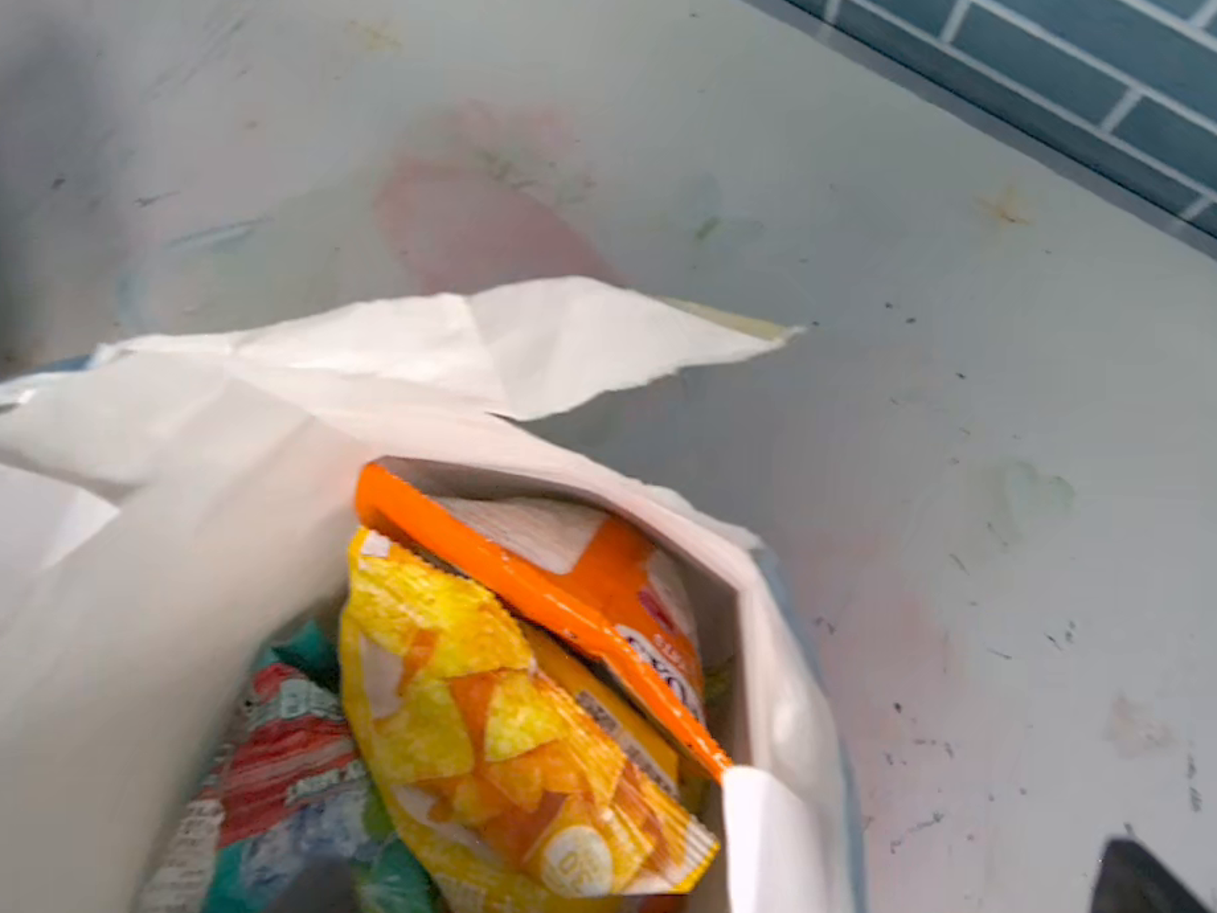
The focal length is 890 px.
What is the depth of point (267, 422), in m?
0.188
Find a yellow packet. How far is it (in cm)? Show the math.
Position in the image: (544, 830)
Edge pixels: (343, 610), (614, 907)
Apparent span = √((614 − 343)² + (907 − 610)²) = 402 px
Physical span ≈ 10.1 cm
Distance = focal length × physical span / apparent span = 890 × 10.1 / 402 = 22.4 cm
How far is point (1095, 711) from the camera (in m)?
0.399
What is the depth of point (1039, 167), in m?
0.465
